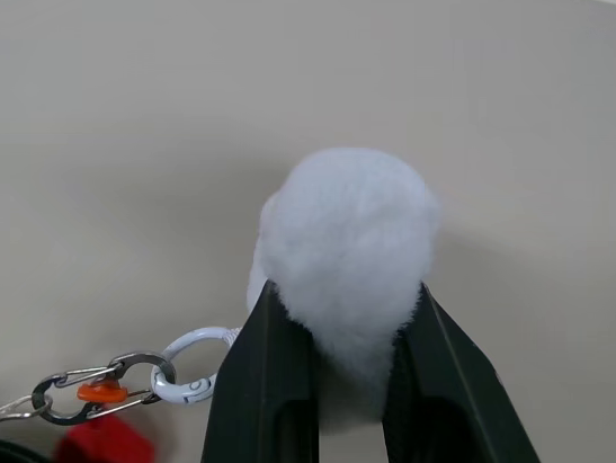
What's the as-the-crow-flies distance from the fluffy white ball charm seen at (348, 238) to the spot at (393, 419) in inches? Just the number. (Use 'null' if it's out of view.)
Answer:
1
